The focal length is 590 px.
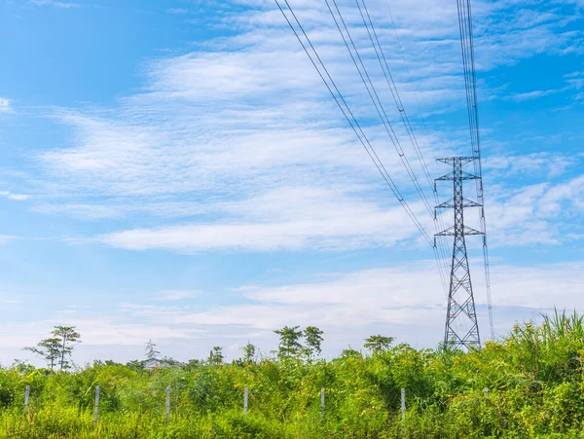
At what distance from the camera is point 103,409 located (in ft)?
54.2

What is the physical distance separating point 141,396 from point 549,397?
10449mm

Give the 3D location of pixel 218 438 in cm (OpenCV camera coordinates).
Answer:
(-158, 472, 1270)

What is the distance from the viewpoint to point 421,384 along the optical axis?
1472 cm

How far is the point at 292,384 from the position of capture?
16359mm

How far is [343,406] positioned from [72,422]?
6491 mm

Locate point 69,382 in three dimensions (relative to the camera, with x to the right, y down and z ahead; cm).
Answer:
(-714, 522, 1891)

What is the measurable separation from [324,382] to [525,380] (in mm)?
5198

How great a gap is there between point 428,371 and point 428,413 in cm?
141

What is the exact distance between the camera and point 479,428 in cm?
1268

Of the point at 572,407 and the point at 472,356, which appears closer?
the point at 572,407

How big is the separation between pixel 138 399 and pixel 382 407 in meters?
6.74

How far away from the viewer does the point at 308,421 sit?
44.7 feet

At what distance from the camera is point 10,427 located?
13.4 m

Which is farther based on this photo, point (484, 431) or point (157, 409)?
point (157, 409)

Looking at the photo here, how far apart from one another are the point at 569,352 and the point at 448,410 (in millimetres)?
3002

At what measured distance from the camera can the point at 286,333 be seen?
4147 cm

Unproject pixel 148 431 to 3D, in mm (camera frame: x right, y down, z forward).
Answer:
(-3200, 4730, 13125)

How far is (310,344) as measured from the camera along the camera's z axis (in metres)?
41.5

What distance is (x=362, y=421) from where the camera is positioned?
13383 millimetres
